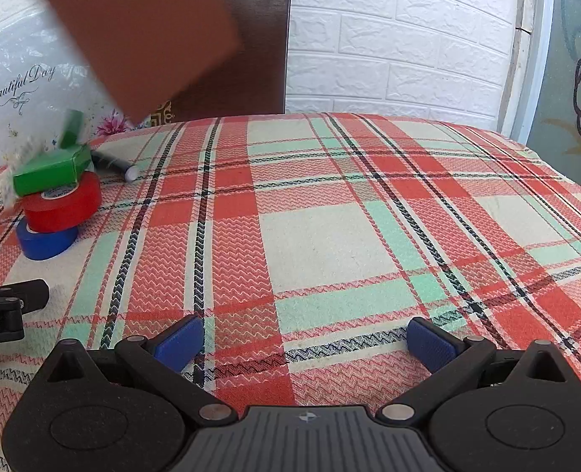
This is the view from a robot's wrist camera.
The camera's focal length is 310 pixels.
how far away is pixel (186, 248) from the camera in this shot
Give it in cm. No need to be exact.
Pixel (186, 248) sits about 19 cm away.

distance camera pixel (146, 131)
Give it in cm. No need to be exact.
About 40 cm.

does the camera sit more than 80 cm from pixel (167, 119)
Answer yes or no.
No.

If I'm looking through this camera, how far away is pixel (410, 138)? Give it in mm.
It's 374 mm away.

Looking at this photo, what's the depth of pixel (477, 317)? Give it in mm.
It's about 146 mm away.

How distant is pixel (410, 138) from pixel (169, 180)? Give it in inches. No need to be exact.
My estimate is 12 in.

